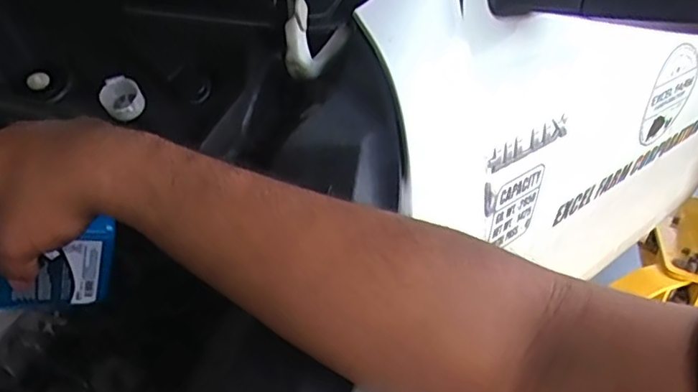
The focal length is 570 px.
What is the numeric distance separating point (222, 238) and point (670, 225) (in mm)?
1904

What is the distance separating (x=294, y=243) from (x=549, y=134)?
2.166ft

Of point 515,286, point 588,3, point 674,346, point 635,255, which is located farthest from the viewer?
point 635,255

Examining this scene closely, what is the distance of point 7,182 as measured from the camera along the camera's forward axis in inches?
12.09

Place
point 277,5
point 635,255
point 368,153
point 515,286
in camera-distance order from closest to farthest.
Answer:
point 515,286 < point 368,153 < point 277,5 < point 635,255

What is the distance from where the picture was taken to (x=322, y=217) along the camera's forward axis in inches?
11.16

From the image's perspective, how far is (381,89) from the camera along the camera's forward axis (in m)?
0.46

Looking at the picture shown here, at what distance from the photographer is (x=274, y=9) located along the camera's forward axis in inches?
19.17

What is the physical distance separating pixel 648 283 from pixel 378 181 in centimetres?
149.6

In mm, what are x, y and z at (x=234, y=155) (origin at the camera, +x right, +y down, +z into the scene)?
(-100, -35, 496)

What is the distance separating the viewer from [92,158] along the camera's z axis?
0.958ft

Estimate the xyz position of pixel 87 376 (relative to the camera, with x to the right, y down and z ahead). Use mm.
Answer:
(-208, 144, 454)

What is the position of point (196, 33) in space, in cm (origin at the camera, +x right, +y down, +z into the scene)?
(-13.4, -14.3, 50.2)

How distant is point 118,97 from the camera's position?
19.80 inches

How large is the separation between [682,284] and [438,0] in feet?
4.39

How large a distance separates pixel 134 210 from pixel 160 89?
25.4cm

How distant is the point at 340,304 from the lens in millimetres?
266

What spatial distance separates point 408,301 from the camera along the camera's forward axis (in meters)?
0.26

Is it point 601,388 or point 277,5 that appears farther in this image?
point 277,5

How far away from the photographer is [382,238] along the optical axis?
0.902 feet

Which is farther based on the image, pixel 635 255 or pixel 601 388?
pixel 635 255

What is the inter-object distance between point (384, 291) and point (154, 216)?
0.402 feet

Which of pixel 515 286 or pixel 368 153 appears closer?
pixel 515 286
